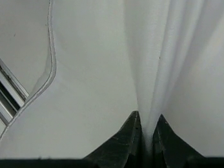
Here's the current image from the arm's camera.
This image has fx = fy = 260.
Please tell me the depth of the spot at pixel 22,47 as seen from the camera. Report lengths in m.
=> 0.413 metres
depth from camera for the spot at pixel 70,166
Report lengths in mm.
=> 35 millimetres
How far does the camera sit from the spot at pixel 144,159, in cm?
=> 11.0 centimetres
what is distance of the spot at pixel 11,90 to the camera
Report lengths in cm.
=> 41.7 centimetres
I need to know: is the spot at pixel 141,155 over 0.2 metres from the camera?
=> no
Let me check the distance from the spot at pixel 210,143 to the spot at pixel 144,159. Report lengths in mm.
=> 113 millimetres
